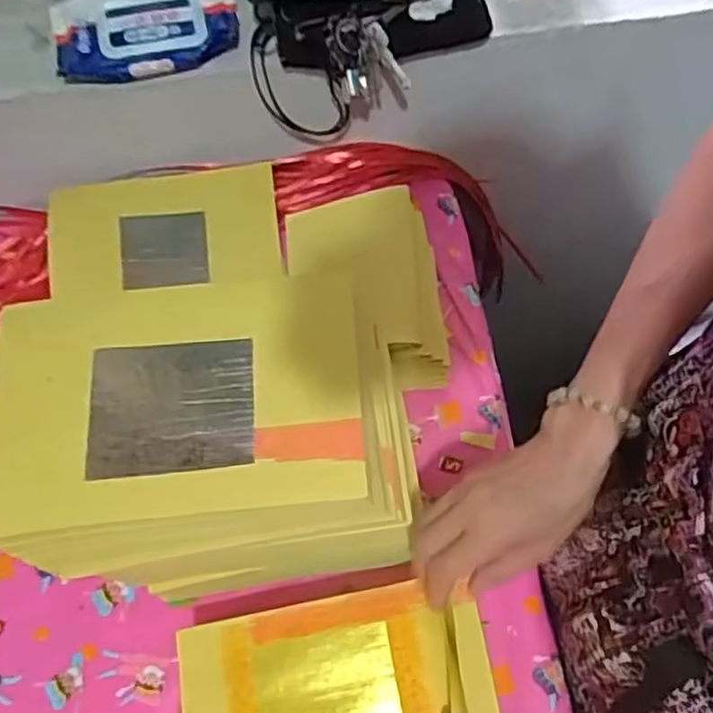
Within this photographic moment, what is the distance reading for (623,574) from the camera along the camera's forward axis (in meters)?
0.413

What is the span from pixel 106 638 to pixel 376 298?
0.375 m

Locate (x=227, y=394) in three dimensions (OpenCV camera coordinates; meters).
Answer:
(-0.080, 0.027, 0.456)

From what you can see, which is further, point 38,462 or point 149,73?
point 149,73

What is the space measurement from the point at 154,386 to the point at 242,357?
58 millimetres

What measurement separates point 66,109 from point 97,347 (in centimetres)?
37.5

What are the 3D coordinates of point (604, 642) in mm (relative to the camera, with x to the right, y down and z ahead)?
(159, 184, 411)

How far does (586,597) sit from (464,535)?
0.382 feet

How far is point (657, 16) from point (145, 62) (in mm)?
487

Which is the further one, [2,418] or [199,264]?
[199,264]

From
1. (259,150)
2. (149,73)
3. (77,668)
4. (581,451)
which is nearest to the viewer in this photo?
(581,451)

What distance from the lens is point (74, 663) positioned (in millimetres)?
594

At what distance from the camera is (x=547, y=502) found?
0.408 meters

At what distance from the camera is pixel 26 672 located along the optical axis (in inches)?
23.45

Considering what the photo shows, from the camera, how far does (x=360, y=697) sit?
49.2 centimetres

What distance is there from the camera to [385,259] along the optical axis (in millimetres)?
615

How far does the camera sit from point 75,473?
433 millimetres

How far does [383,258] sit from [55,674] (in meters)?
0.453

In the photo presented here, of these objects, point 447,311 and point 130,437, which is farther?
point 447,311

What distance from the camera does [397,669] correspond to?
50.1 cm

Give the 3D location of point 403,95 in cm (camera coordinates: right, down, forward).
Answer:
(5.1, -25.4, 73.9)

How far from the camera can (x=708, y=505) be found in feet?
0.975

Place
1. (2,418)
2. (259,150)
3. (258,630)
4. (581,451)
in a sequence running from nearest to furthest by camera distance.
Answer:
(581,451), (2,418), (258,630), (259,150)
